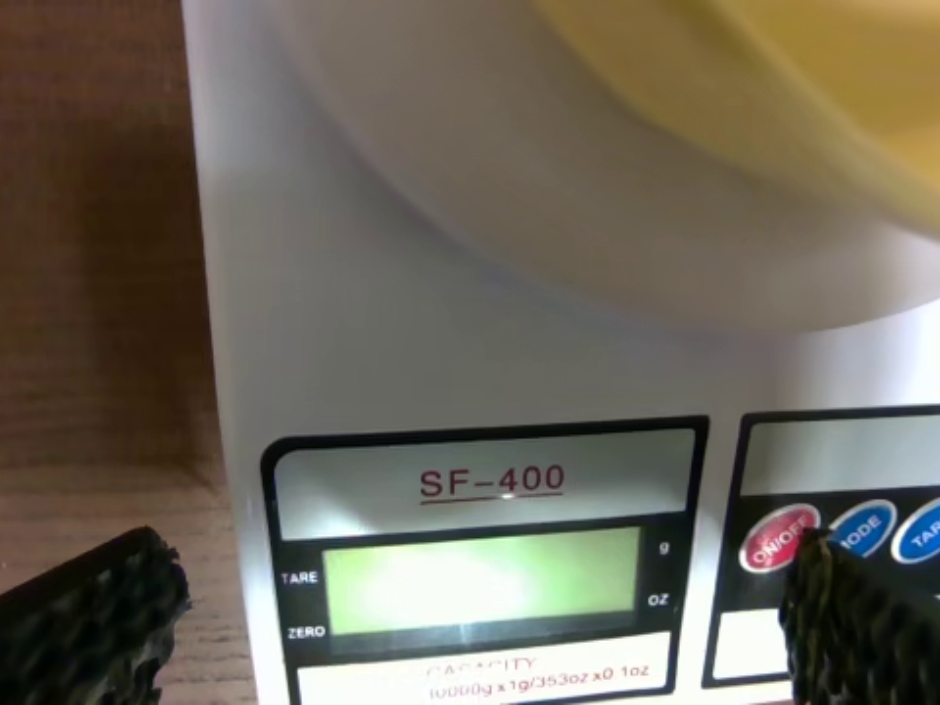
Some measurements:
Prompt: how much to move the arm left or right and up or down so it lines up with the yellow scoop
1: 52 mm to the left and 66 mm up 2: 52 mm to the right and 66 mm up 3: 52 mm to the right and 66 mm down 4: 52 mm to the left and 66 mm down
Response: 2

Prompt: how much further does the gripper need to advance to be level with the yellow scoop
(Unit: mm)
Response: 10 mm

